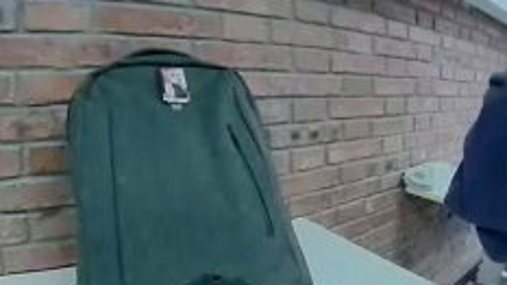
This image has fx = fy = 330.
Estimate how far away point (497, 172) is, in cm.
19.6
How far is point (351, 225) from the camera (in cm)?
86.5
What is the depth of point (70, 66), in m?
0.506
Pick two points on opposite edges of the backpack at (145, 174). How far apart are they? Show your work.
Real size ≈ 25.7 cm
Opposite edges: (73, 181), (270, 164)
Size in the image = √((270 − 73)² + (181 − 164)²) = 198 px
